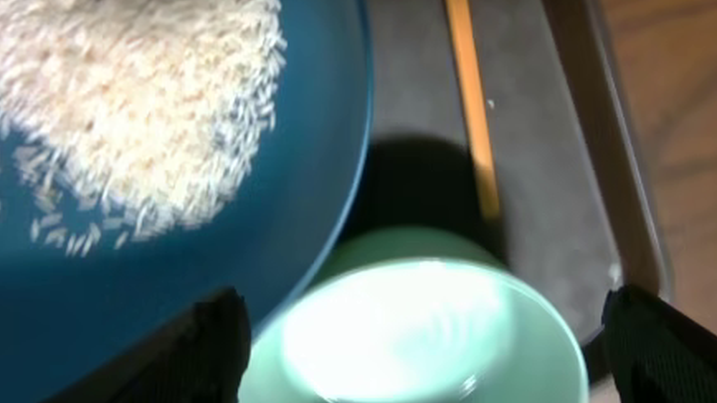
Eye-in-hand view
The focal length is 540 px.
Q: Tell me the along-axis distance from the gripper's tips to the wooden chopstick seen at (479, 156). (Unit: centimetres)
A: 10.5 cm
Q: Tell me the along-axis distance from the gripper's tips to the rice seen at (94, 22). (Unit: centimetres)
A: 9.3 cm
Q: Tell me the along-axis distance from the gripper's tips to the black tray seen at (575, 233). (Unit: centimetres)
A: 10.6 cm
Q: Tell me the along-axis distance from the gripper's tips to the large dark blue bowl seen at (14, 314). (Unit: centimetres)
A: 6.1 cm
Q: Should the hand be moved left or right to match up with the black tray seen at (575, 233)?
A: Right
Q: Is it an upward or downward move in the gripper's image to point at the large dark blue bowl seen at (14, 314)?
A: Down
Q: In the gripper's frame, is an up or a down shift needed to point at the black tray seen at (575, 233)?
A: Down
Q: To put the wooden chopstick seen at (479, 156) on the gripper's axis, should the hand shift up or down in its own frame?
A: Down
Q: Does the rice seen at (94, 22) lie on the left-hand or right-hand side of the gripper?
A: Left
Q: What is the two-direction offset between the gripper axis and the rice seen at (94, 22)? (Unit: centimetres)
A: Left: 10.3 cm, then up: 2.8 cm
